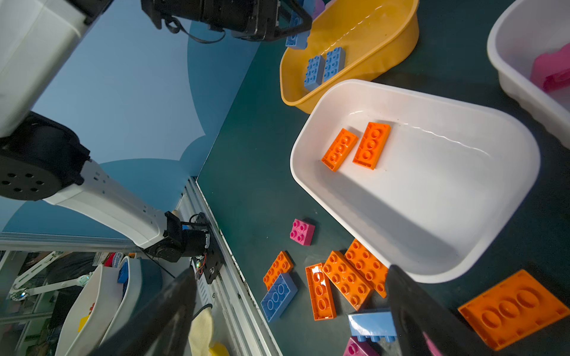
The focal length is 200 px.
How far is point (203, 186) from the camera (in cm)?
67.4
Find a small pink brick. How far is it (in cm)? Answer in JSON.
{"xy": [301, 233], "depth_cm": 33.1}
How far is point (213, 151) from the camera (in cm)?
70.5
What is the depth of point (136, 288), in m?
0.593
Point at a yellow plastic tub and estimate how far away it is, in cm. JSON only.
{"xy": [373, 27], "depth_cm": 37.0}
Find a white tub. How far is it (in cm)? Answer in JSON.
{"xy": [426, 209], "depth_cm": 23.9}
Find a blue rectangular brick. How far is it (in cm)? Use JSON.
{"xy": [276, 300], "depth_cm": 32.3}
